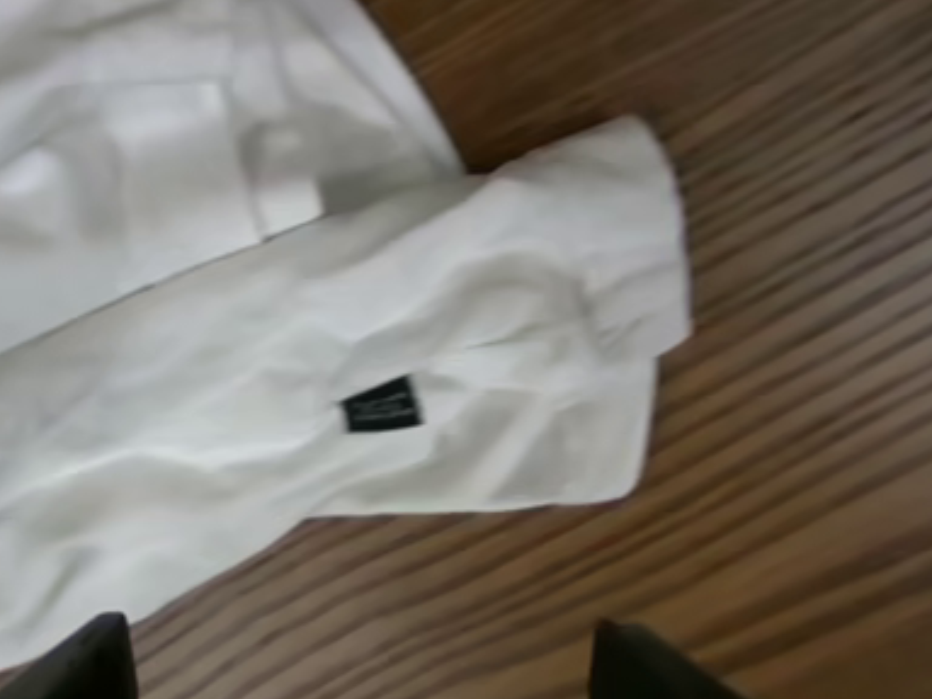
**Question:** What distance along the pointing axis separates the jaws from the black label? Roughly is fine.
**Answer:** 78mm

